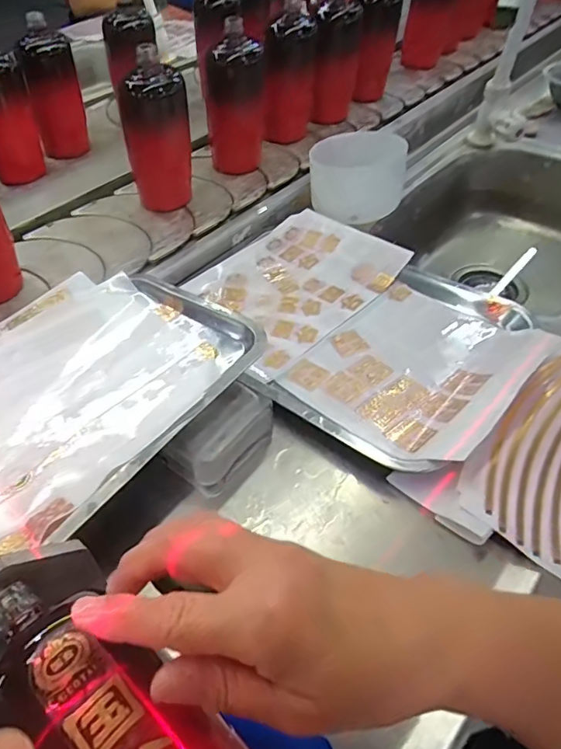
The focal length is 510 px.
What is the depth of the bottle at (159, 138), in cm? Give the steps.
Edge pixels: (145, 43), (166, 213)
Actual size ≈ 22.2 cm
Apparent size = √((166 - 145)² + (213 - 43)²) = 171 px
Distance from the camera = focal length × actual size / apparent size = 510 × 22.2 / 171 = 66.2 cm
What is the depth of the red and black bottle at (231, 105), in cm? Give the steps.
Edge pixels: (235, 15), (235, 175)
Actual size ≈ 23.2 cm
Apparent size = 175 - 15 = 160 px
Distance from the camera = focal length × actual size / apparent size = 510 × 23.2 / 160 = 74.0 cm
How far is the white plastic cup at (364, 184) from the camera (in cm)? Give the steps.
Edge pixels: (309, 178), (405, 178)
Actual size ≈ 13.1 cm
Apparent size = 405 - 309 = 96 px
Distance from the camera = focal length × actual size / apparent size = 510 × 13.1 / 96 = 69.6 cm
